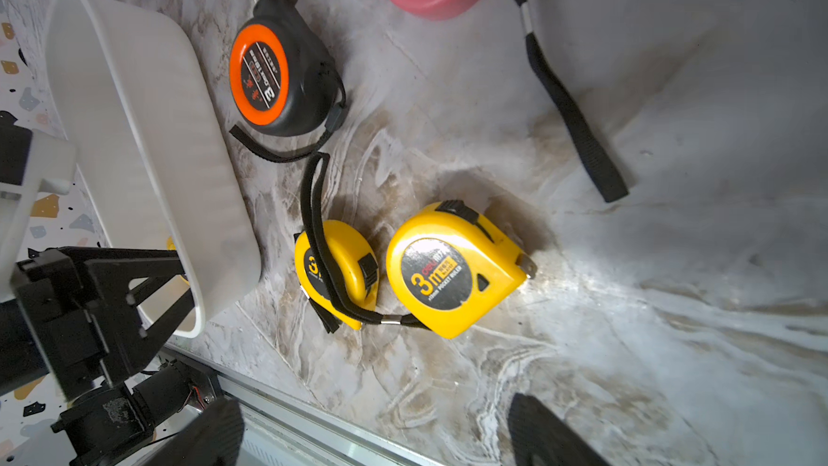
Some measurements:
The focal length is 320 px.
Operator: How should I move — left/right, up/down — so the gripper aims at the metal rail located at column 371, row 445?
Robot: left 0.2 in, down 7.0 in
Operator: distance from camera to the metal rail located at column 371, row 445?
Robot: 10.4 in
